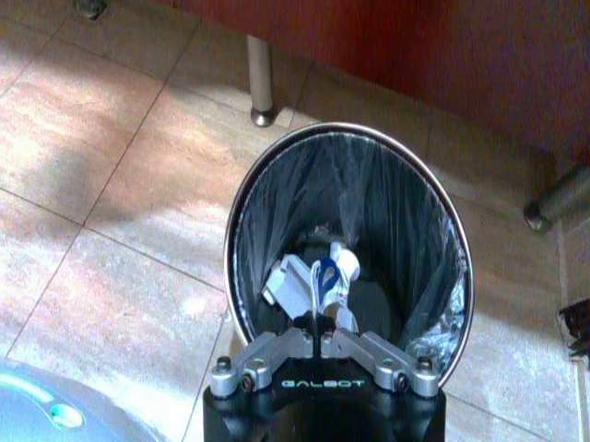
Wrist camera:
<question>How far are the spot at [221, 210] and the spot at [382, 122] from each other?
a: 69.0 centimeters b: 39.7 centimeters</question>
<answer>b</answer>
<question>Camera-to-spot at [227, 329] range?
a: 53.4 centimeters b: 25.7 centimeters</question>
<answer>a</answer>
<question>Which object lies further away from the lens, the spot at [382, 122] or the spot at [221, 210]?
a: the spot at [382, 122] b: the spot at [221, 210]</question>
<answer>a</answer>
